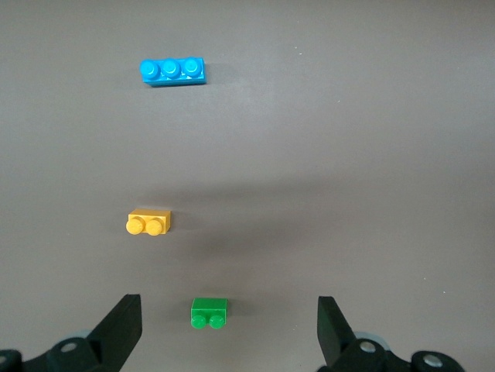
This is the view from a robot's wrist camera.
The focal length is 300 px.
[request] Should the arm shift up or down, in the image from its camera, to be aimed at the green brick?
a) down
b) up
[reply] a
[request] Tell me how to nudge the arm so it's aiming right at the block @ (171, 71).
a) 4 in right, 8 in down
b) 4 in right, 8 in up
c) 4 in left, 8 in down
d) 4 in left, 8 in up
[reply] d
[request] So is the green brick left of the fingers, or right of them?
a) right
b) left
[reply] b
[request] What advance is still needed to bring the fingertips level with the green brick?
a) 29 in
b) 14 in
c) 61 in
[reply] b
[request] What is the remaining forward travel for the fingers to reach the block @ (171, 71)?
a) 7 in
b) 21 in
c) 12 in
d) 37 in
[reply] c
